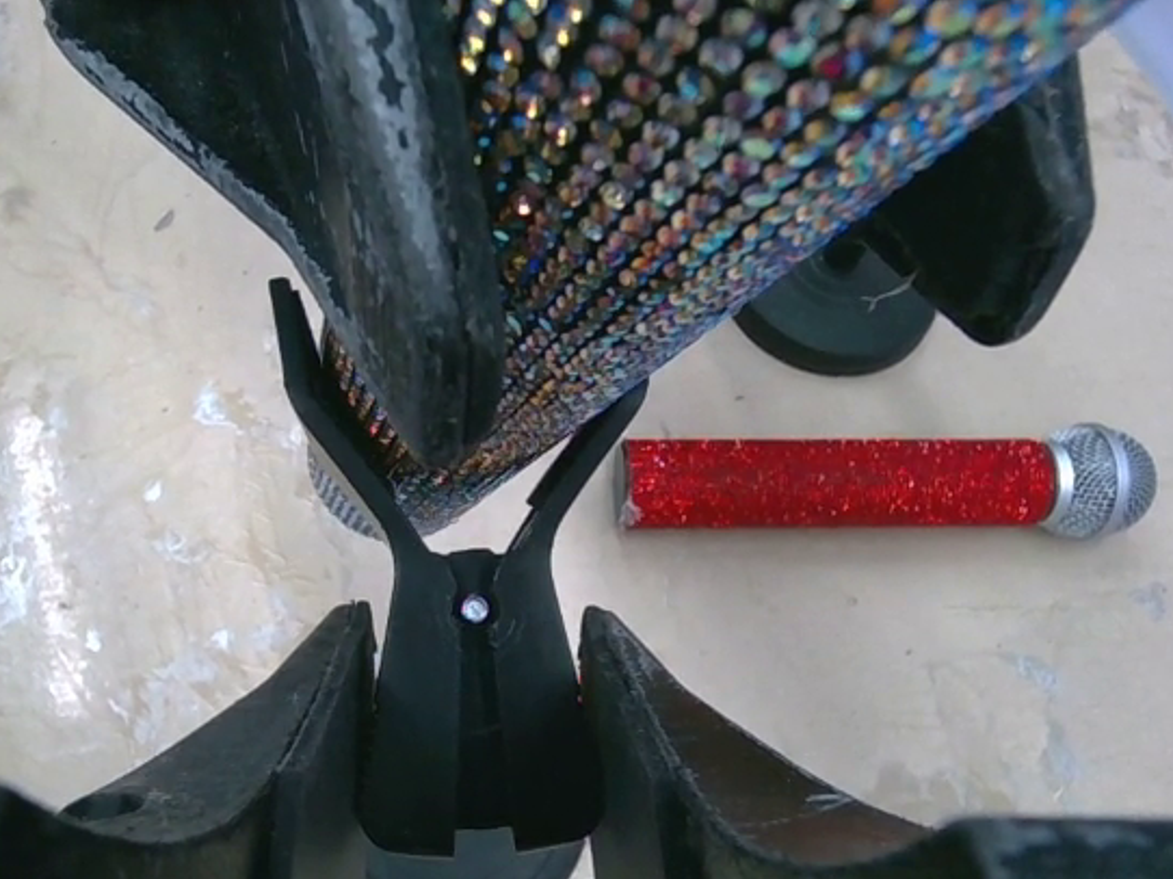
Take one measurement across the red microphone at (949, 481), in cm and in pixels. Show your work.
Actual size ≈ 22.5 cm
Opposite edges: (617, 481), (1154, 481)
Size in pixels = 1154 - 617 = 537 px
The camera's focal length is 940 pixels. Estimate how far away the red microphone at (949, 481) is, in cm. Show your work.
Distance from the camera = focal length * actual size / size in pixels = 940 * 22.5 / 537 = 39.4 cm
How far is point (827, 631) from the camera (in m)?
0.409
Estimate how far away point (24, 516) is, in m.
0.414
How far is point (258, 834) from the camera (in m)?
0.070
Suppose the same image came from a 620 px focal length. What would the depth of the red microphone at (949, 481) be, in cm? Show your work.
Distance from the camera = focal length * actual size / size in pixels = 620 * 22.5 / 537 = 26.0 cm
